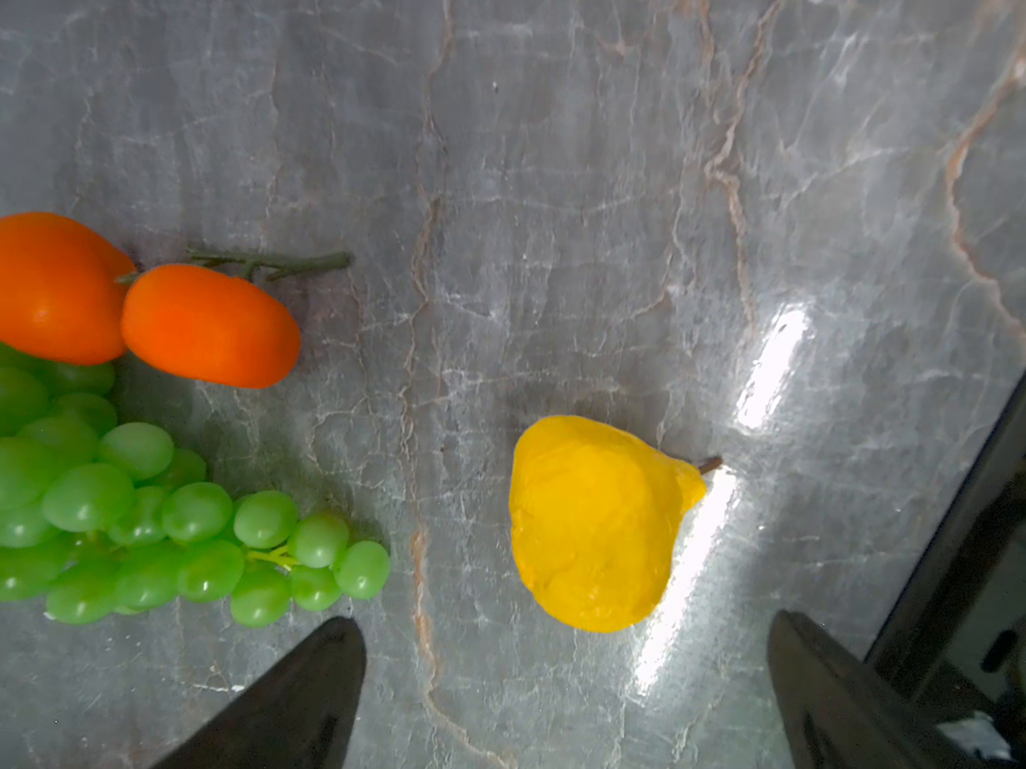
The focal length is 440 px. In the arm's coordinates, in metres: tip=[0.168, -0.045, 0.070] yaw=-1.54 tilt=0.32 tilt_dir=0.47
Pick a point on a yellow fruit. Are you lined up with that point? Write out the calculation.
Yellow fruit: pixel (596, 527)
Going straight down, the gripper lands at: (567, 592)
Gap right in the image ≈ 0.007 m
Gap up in the image ≈ 0.015 m
Image right, in the arm's axes = (cos(yaw), sin(yaw)) = (cos(-1.54), sin(-1.54)) = (0.031, -1.000)
Image up, in the arm's axes = (-sin(yaw), cos(yaw)) = (1.000, 0.031)
Move = gap right * image right + gap up * image up = 0.007 * (0.031, -1.000) + 0.015 * (1.000, 0.031) = (0.015, -0.007) m
Target = tip + move = (0.168, -0.045) + (0.015, -0.007) = (0.183, -0.052) m
Length of the move = sqrt(0.015^2 + (-0.007)^2) = 0.017 m
Lined up (within 0.02 m)? 0.017 < 0.02, so yes
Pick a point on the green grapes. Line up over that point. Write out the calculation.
Green grapes: pixel (89, 499)
Going straight down, the gripper lands at: (567, 592)
Gap right in the image ≈ -0.140 m
Gap up in the image ≈ 0.013 m
Image right, in the arm's axes = (cos(yaw), sin(yaw)) = (cos(-1.54), sin(-1.54)) = (0.031, -1.000)
Image up, in the arm's axes = (-sin(yaw), cos(yaw)) = (1.000, 0.031)
Move = gap right * image right + gap up * image up = -0.140 * (0.031, -1.000) + 0.013 * (1.000, 0.031) = (0.009, 0.140) m
Target = tip + move = (0.168, -0.045) + (0.009, 0.140) = (0.177, 0.095) m
Length of the move = sqrt(0.009^2 + 0.140^2) = 0.140 m
Lined up already (within 0.02 m)? 0.140 >= 0.02, so no
